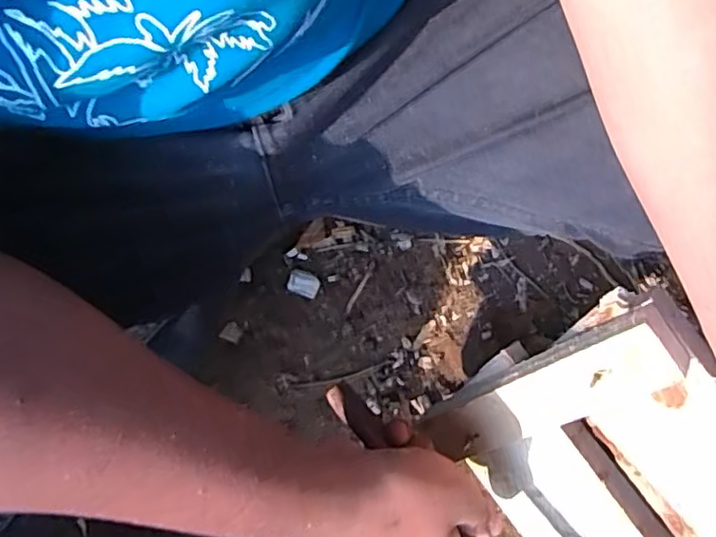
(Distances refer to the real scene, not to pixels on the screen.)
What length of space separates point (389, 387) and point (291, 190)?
19.7 cm

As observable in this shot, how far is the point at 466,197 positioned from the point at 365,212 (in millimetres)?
66

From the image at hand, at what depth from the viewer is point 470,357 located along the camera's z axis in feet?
1.622

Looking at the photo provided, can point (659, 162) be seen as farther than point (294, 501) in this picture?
No

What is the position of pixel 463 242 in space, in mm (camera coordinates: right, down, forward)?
(92, -22, 518)

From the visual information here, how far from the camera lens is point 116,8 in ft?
0.723

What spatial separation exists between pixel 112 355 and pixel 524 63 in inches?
9.50

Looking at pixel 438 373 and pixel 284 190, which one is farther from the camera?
pixel 438 373

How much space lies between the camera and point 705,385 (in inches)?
12.38

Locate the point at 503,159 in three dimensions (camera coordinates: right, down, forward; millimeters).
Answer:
(86, -64, 350)

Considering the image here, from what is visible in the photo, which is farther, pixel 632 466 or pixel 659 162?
pixel 632 466

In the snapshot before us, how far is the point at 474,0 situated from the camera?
32.7 centimetres

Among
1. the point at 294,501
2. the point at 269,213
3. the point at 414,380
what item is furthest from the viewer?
the point at 414,380

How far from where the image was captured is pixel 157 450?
269 mm

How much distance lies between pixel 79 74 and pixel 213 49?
4.5cm

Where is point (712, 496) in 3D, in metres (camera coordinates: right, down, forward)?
(0.208, 0.134, 0.341)

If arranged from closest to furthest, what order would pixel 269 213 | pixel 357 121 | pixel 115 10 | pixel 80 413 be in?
pixel 115 10 < pixel 80 413 < pixel 357 121 < pixel 269 213

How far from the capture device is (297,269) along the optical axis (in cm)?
50.9

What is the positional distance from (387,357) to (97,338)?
26.3 cm

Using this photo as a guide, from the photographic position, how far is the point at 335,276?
20.11 inches

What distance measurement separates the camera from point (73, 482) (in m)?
0.258

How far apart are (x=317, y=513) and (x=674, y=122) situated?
0.234 metres

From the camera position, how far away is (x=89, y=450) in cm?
25.5
